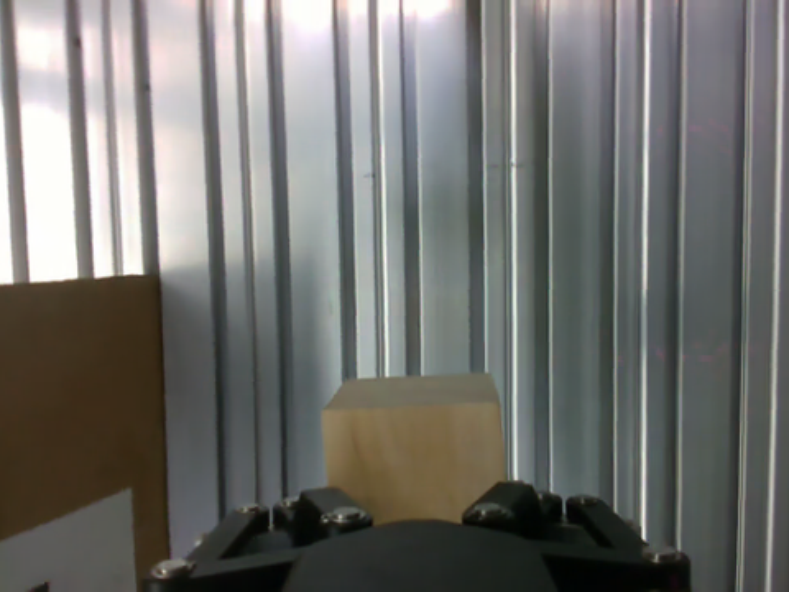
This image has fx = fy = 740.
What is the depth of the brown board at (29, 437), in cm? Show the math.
Real size ≈ 12.3 cm
Edges: (24, 285), (33, 526)
Apparent size = √((33 − 24)² + (526 − 285)²) = 241 px
Distance = focal length × real size ÷ apparent size = 740 × 12.3 ÷ 241 = 37.8 cm
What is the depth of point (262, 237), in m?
0.46
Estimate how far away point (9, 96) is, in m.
0.45
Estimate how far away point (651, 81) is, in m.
0.45
